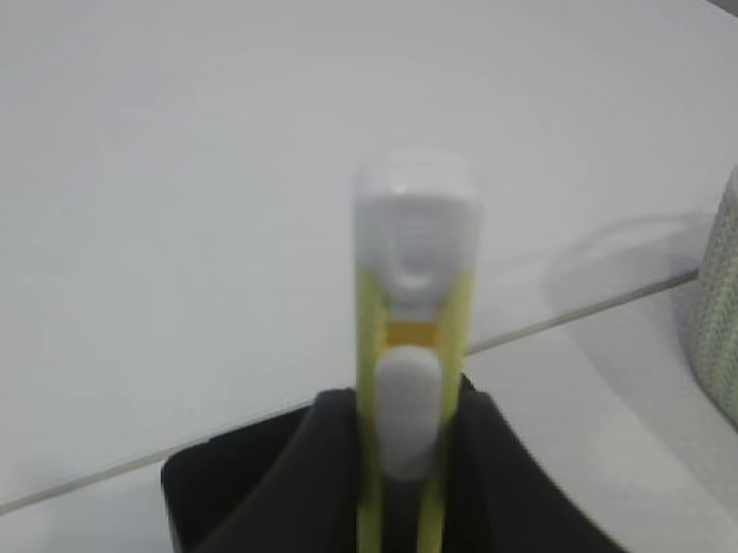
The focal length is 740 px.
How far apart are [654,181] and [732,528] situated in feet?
0.736

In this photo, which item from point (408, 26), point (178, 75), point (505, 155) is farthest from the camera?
point (408, 26)

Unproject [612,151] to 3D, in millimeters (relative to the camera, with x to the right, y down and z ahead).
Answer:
(152, -78, 457)

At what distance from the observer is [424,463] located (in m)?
0.112

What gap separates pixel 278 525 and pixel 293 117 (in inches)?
15.66

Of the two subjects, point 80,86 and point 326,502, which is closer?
point 326,502

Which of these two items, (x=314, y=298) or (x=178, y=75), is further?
(x=178, y=75)

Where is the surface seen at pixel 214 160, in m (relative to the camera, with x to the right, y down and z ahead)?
(-0.087, -0.066, 0.418)

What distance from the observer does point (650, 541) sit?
26.4 centimetres

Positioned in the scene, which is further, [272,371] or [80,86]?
[80,86]

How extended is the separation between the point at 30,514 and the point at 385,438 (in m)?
0.195

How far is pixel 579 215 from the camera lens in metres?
0.405

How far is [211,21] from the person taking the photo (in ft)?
1.791

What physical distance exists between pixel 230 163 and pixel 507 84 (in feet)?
0.689

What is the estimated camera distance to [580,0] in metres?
0.634

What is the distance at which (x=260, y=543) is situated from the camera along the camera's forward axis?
0.256 ft

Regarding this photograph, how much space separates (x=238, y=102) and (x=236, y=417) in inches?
9.47

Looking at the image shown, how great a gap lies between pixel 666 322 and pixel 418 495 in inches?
10.52

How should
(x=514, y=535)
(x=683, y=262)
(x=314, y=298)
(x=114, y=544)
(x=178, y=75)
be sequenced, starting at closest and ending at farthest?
(x=514, y=535), (x=114, y=544), (x=314, y=298), (x=683, y=262), (x=178, y=75)

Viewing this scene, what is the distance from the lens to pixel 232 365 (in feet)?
1.016

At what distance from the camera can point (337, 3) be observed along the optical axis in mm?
589

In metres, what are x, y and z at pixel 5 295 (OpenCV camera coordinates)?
(-0.158, 0.008, 0.330)

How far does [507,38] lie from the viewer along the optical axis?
1.857ft
